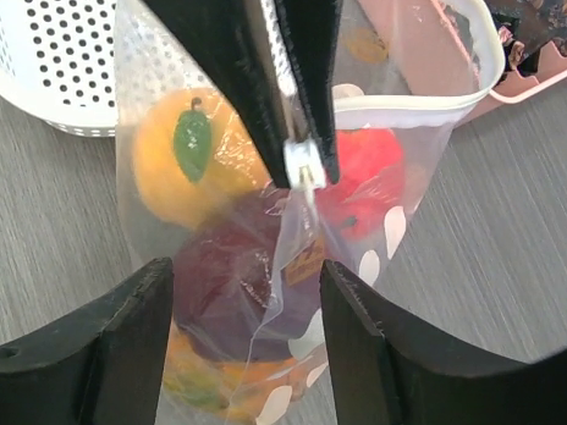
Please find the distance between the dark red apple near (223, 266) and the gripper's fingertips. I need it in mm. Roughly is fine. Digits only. 54
